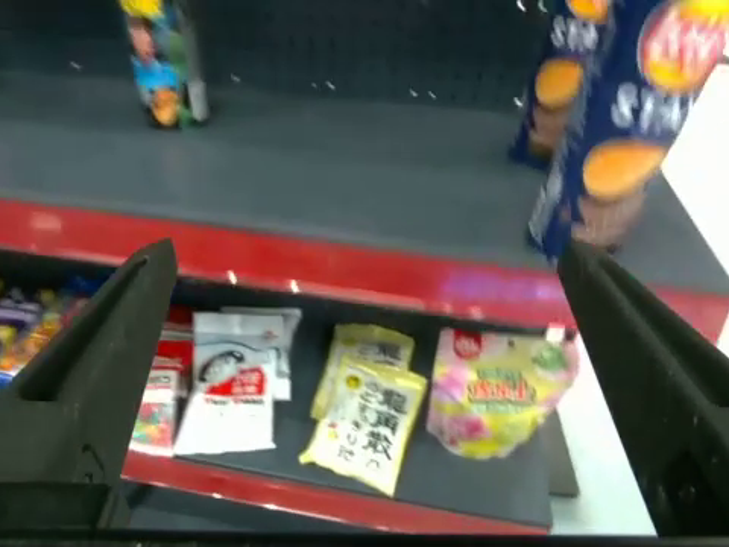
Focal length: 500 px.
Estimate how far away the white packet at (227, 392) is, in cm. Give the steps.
Real span ≈ 20.8 cm
Opposite edges: (223, 451), (234, 315)
Span in the image = √((234 − 223)² + (451 − 315)²) = 136 px
Depth = focal length × real span / span in the image = 500 × 20.8 / 136 = 76.5 cm
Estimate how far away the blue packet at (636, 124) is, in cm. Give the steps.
Real span ≈ 5.9 cm
Opposite edges: (579, 94), (670, 142)
Span in the image = √((670 − 579)² + (142 − 94)²) = 103 px
Depth = focal length × real span / span in the image = 500 × 5.9 / 103 = 28.6 cm
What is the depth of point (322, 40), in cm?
58.8
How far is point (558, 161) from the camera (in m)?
0.33
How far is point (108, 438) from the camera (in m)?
0.09
